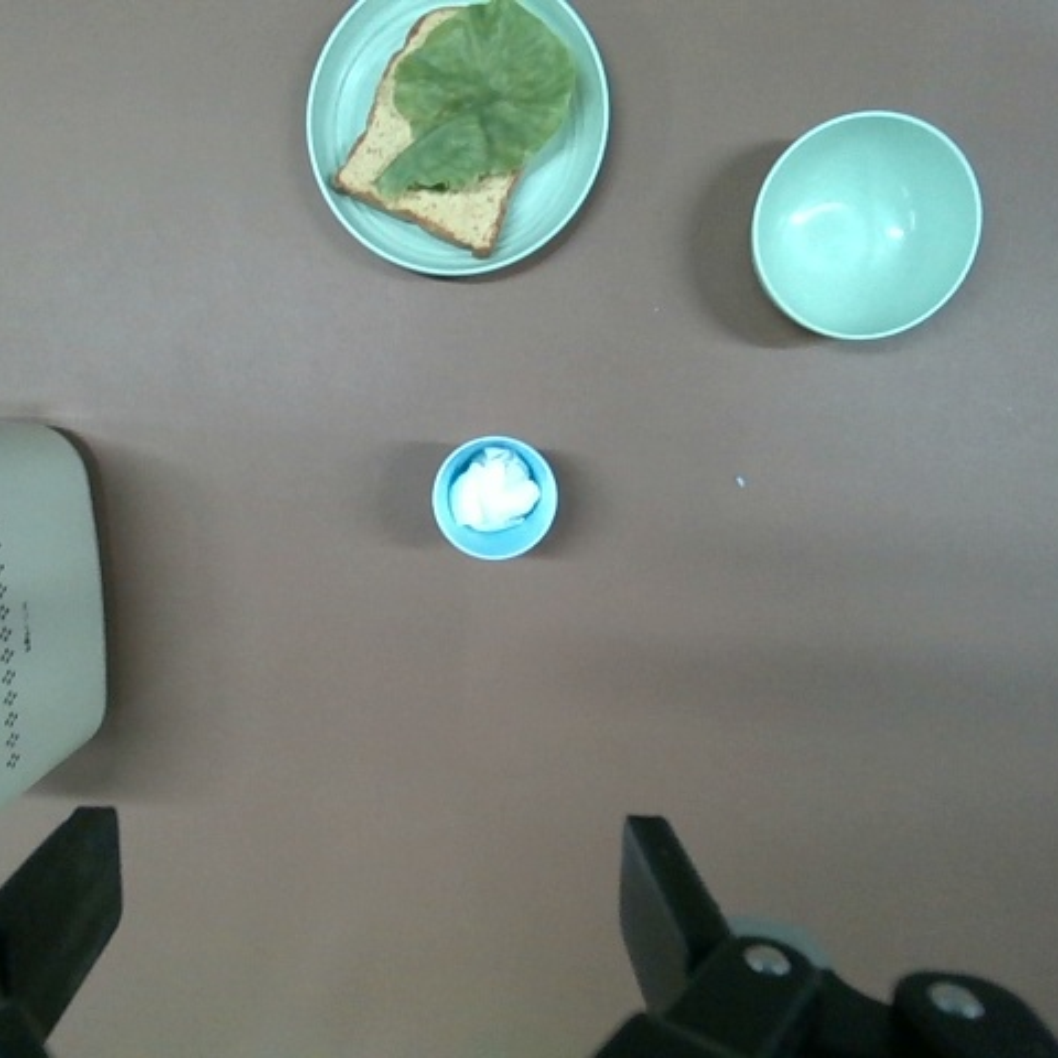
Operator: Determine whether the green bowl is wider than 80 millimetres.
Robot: yes
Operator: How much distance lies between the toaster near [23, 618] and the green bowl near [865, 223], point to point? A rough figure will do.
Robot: 601 millimetres
